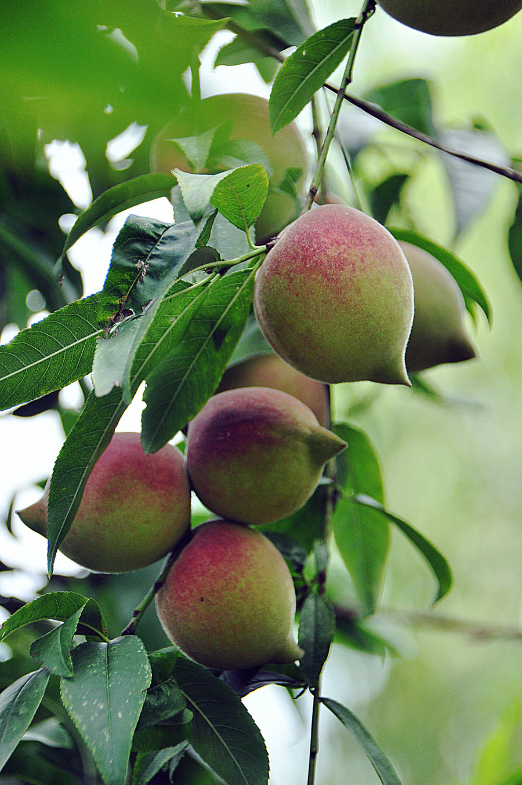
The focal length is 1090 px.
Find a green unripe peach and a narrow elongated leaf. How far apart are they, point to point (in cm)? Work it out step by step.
Green unripe peach: pixel (337, 298), depth ≈ 34.4 cm
Narrow elongated leaf: pixel (196, 358), depth ≈ 38.1 cm
Difference in the image plane ≈ 5.0 cm
Depth difference = 38.1 - 34.4 = 3.7 cm
Total distance = √(difference in the image plane² + depth difference²) = √(5.0² + 3.7²) = 6.2 cm
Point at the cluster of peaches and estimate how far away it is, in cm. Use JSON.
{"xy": [267, 434], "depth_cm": 41.0}
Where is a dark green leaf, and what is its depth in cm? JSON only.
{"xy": [360, 521], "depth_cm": 52.2}
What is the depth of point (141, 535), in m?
0.41
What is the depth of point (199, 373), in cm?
38.2
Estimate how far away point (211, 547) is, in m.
0.41
